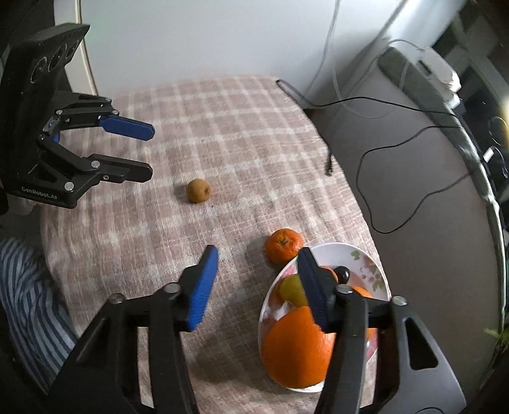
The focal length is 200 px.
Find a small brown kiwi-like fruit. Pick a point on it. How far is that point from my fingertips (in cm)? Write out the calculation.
Where the fingertips would meet: pixel (257, 255), depth ~ 12.9 cm
Small brown kiwi-like fruit: pixel (198, 190), depth ~ 20.1 cm
Ahead = object depth - fingertip depth = 20.1 - 12.9 = 7.2 cm
Right of the fingertips ~ -6.1 cm
Down from the fingertips ~ -4.8 cm
Distance = sqrt(ahead**2 + right**2 + down**2) = sqrt(7.2**2 + (-6.1)**2 + (-4.8)**2) = 10.6 cm
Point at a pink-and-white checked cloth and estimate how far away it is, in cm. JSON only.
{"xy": [239, 143], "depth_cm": 26.0}
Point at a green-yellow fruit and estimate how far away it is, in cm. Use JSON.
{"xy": [291, 288], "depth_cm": 15.8}
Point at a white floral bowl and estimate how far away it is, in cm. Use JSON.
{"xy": [366, 257], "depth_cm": 20.6}
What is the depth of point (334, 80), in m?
0.451
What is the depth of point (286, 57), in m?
0.337
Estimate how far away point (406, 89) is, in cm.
30.4
